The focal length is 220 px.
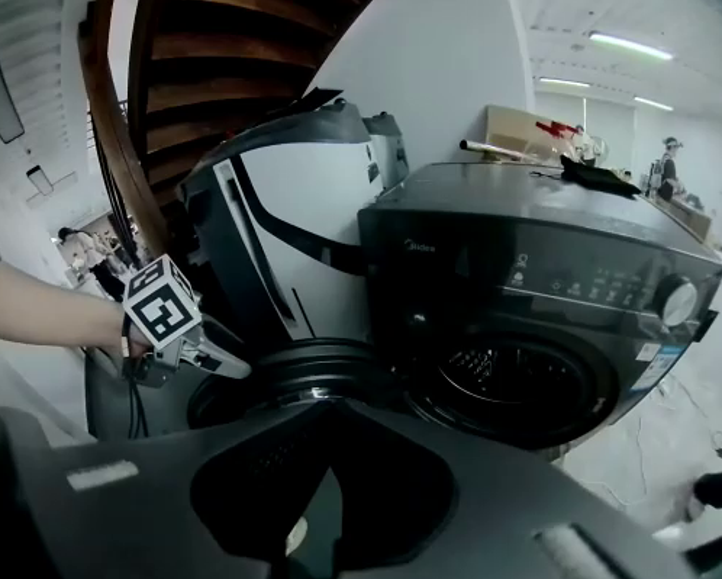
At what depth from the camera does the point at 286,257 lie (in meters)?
0.61

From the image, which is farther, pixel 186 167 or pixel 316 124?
pixel 186 167

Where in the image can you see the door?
(296, 367)

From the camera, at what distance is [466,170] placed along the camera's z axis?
50.3 cm

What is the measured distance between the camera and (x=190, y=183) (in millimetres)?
544

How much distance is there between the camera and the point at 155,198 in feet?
3.65

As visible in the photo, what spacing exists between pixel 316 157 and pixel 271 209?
179 mm

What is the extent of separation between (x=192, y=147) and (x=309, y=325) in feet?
4.93

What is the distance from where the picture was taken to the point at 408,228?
0.30 m

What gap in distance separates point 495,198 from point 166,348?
469 millimetres

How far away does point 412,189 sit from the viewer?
38.7 centimetres

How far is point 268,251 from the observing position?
1.989ft

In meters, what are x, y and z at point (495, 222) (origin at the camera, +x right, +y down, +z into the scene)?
(0.160, -0.079, 0.238)

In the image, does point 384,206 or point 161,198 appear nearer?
point 384,206

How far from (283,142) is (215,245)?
1.465 ft

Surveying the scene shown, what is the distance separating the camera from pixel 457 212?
10.17 inches

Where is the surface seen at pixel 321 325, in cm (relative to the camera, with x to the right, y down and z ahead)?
(-13.6, 12.5, 73.5)

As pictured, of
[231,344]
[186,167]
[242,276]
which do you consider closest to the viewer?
[231,344]
